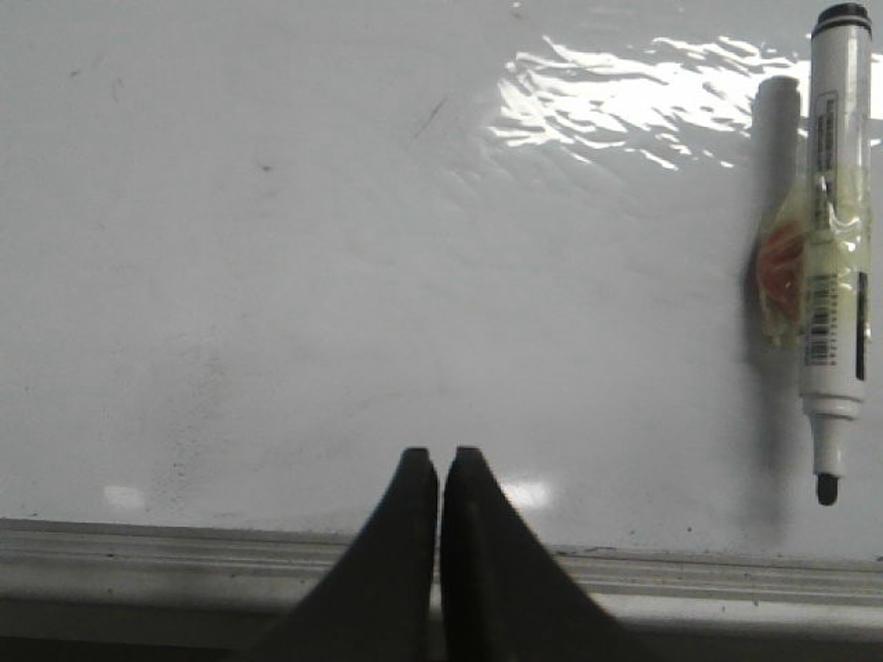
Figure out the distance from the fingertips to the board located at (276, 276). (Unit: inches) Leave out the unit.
4.3
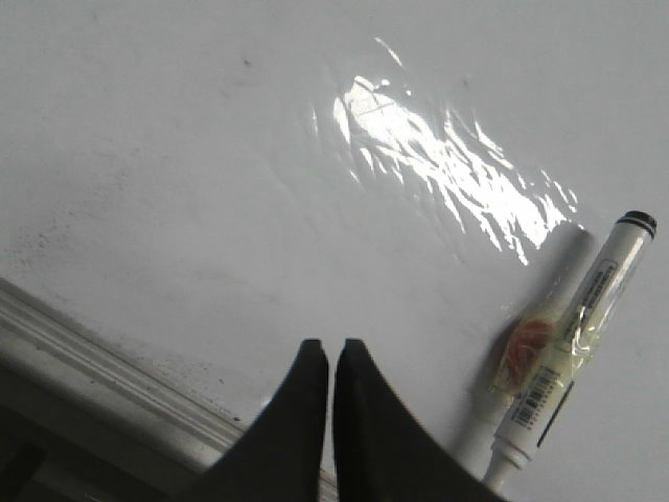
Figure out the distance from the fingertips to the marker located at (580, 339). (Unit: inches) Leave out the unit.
4.8
